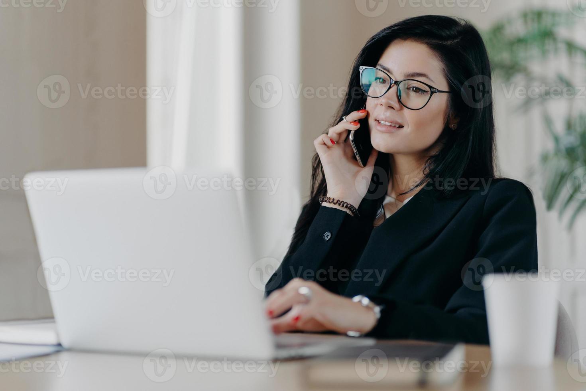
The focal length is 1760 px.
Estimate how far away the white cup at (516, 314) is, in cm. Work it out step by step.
Opposite edges: (520, 273), (520, 366)
Actual span ≈ 11.3 cm
Span in pixels = 366 − 273 = 93 px
Depth = focal length × actual span / span in pixels = 1760 × 11.3 / 93 = 213.8 cm
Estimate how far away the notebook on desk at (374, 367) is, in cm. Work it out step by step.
Opposite edges: (306, 364), (464, 364)
Actual span ≈ 18.6 cm
Span in pixels = 464 − 306 = 158 px
Depth = focal length × actual span / span in pixels = 1760 × 18.6 / 158 = 207.2 cm
